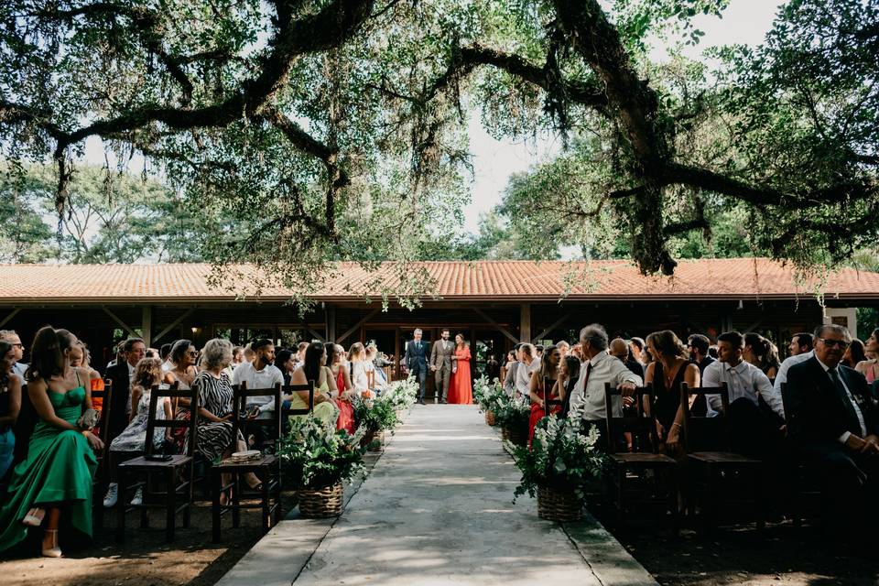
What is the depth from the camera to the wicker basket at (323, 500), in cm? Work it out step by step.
Opposite edges: (297, 498), (344, 498)
True size parallel to the image plane ~ 37.4 cm
Size in the image = 344 - 297 = 47 px
Focal length ~ 610 px
Depth = focal length * true size / size in the image = 610 * 37.4 / 47 = 485.4 cm
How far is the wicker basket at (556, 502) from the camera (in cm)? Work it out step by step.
Opposite edges: (536, 504), (582, 504)
True size parallel to the image plane ~ 35.7 cm
Size in the image = 582 - 536 = 46 px
Depth = focal length * true size / size in the image = 610 * 35.7 / 46 = 473.4 cm
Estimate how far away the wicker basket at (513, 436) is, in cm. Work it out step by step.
Opposite edges: (502, 436), (527, 436)
True size parallel to the image plane ~ 35.4 cm
Size in the image = 527 - 502 = 25 px
Depth = focal length * true size / size in the image = 610 * 35.4 / 25 = 863.8 cm
